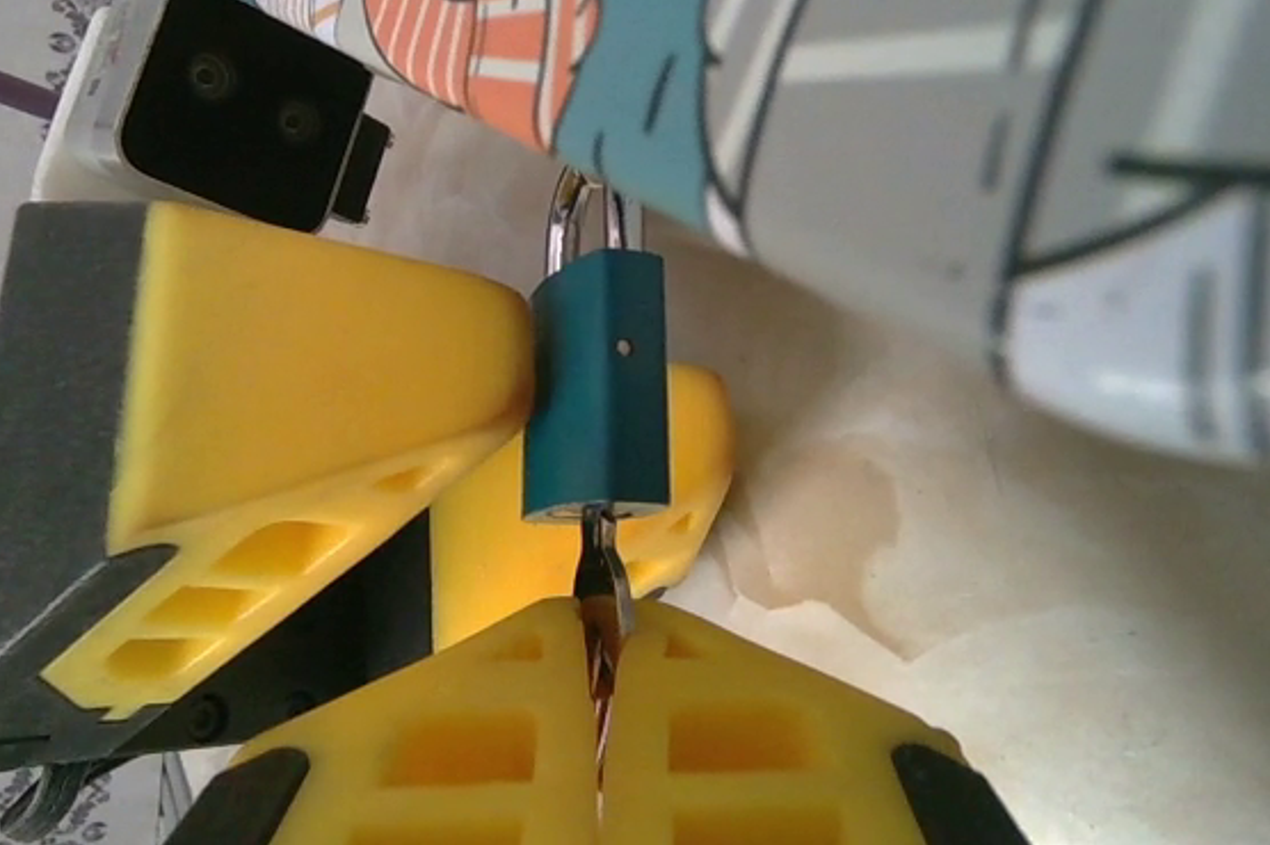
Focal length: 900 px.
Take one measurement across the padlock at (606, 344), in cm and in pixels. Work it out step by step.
Real size ≈ 1.4 cm
Edges: (535, 344), (665, 344)
Apparent size = 665 − 535 = 130 px
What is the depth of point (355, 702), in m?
0.070
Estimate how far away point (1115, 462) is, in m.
0.098
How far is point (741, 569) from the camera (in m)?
0.147
